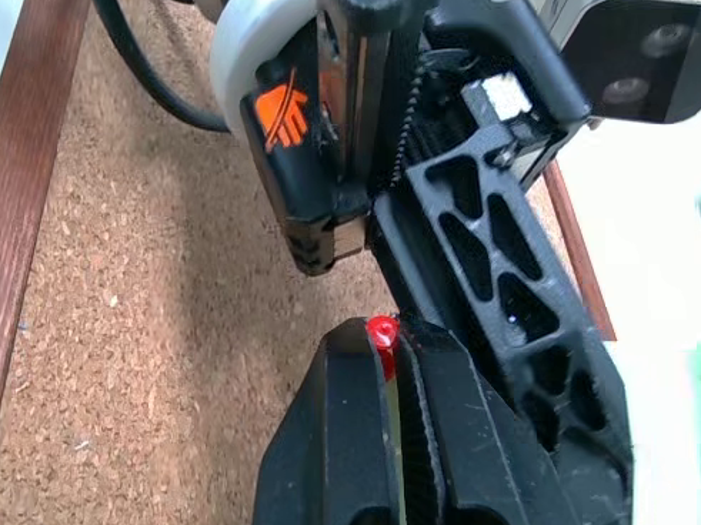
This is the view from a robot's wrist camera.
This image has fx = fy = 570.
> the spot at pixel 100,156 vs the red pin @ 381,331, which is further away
the spot at pixel 100,156
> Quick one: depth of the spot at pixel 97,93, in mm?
174 millimeters
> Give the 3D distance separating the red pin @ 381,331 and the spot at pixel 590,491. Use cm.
4.3 centimeters
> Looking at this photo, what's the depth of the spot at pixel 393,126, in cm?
8.9 centimeters
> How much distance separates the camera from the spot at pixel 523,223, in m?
0.100 meters
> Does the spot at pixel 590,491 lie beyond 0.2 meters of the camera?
no
